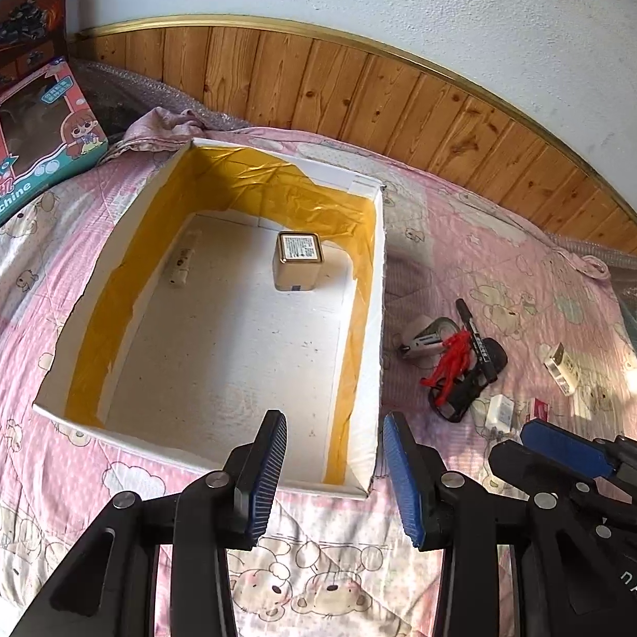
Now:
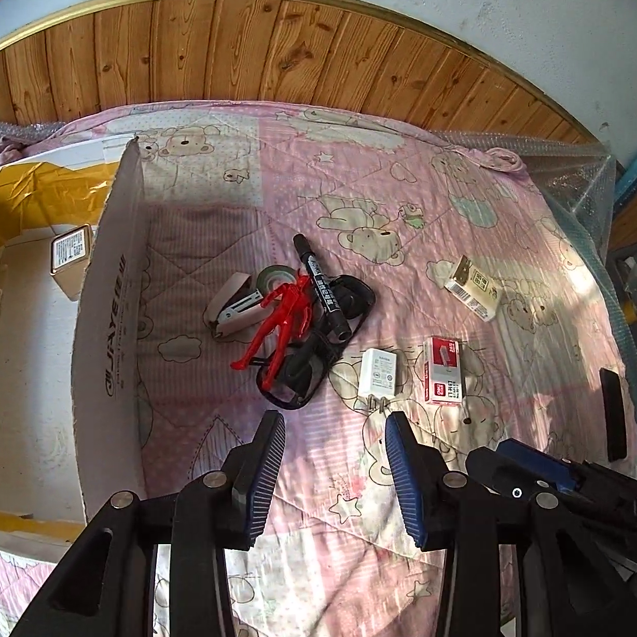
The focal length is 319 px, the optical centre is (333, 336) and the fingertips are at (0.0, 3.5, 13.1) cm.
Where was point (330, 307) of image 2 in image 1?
[485, 358]
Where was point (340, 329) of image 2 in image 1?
[489, 375]
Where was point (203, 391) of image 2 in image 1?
[388, 395]
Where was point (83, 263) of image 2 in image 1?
[315, 266]
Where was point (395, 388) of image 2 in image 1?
[510, 426]
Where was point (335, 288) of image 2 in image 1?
[486, 346]
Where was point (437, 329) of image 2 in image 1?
[536, 393]
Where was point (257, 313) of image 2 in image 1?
[436, 349]
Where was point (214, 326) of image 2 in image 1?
[404, 350]
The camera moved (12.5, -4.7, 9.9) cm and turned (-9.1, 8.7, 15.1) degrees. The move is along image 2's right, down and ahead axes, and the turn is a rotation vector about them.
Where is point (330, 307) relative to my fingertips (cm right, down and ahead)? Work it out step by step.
In image 1: (485, 358)
Lens distortion: too large to triangulate
Depth by eye ≈ 27.7 cm
Right of the camera = (x - centre x) × depth / focal length = (330 - 333) × 27.7 / 319 = -0.3 cm
Down from the camera = (y - centre y) × depth / focal length = (307 - 336) × 27.7 / 319 = -2.5 cm
Offset = (right, down, depth) - fingertips = (-0.3, -2.5, 27.7) - (0.0, 3.5, 13.1) = (-0.3, -6.0, 14.6) cm
Would the fingertips close on that exact spot? no
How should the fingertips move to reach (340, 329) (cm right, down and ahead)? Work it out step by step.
In image 1: (489, 375)
Lens distortion: too large to triangulate
Depth by eye ≈ 26.7 cm
Right of the camera = (x - centre x) × depth / focal length = (340 - 333) × 26.7 / 319 = 0.6 cm
Down from the camera = (y - centre y) × depth / focal length = (329 - 336) × 26.7 / 319 = -0.6 cm
Offset = (right, down, depth) - fingertips = (0.6, -0.6, 26.7) - (0.0, 3.5, 13.1) = (0.6, -4.1, 13.6) cm
Would the fingertips close on that exact spot? no
